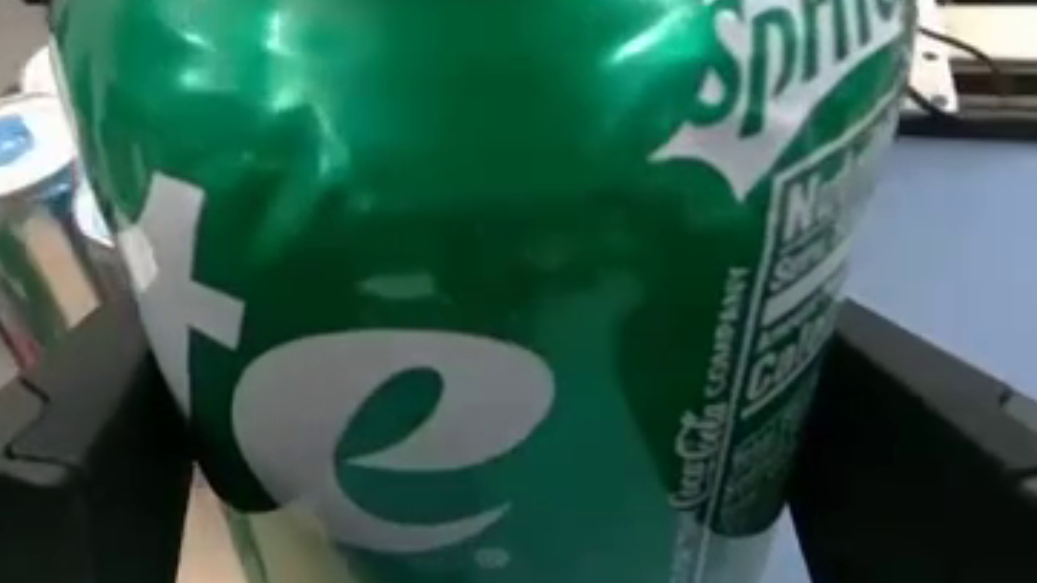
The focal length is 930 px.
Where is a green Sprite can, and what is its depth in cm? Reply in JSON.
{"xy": [486, 12], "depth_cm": 5.6}
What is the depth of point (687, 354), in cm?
6.7
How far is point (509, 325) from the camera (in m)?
0.063
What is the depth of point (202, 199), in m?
0.063
